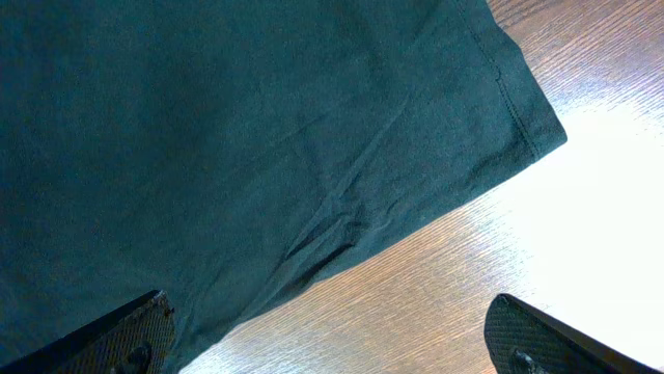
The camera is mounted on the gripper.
**Depth reading at the surface at (324, 305)?
Options: 296 mm | 845 mm | 500 mm | 1428 mm**
296 mm

**If I drew a straight line from the surface at (324, 305) to the surface at (102, 109), how long would it be?
Options: 751 mm | 431 mm | 247 mm | 1309 mm**
247 mm

**Estimate how far from the lens the surface at (662, 211) is.
Options: 534 mm | 249 mm | 116 mm**
249 mm

**Compute the depth of the surface at (577, 101) in camera coordinates.
Options: 123 mm | 236 mm**
236 mm

**Check: the surface at (433, 279) nearer than 500 mm to camera?
Options: No | Yes**
Yes

**i need the depth for the surface at (71, 46)
Options: 158 mm | 431 mm | 261 mm**
261 mm

**Compute the depth of the surface at (102, 109) in camera coordinates.
Options: 136 mm | 272 mm | 192 mm | 96 mm**
272 mm

**What's the depth of the surface at (315, 109) in this frame?
Options: 58 mm | 122 mm | 254 mm**
254 mm

